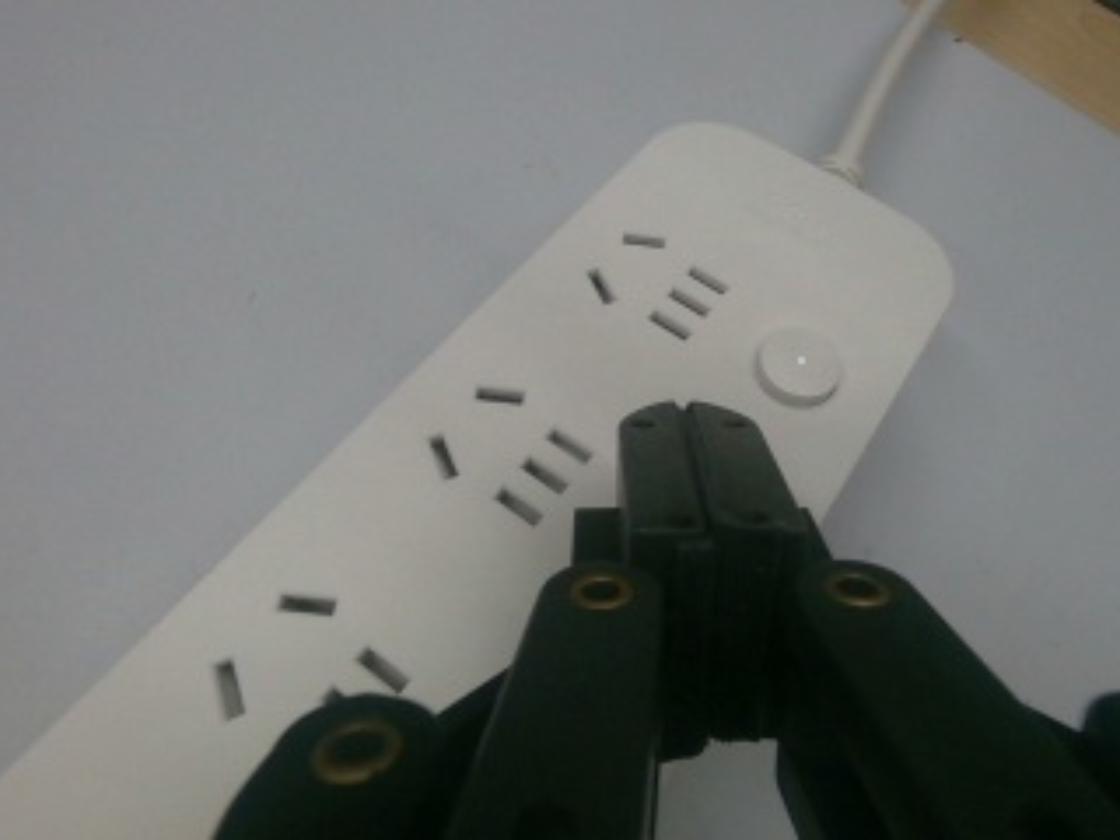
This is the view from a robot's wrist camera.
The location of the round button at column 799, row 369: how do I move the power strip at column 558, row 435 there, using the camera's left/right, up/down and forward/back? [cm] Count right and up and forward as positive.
4.0, 1.1, 0.8
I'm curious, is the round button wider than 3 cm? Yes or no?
no
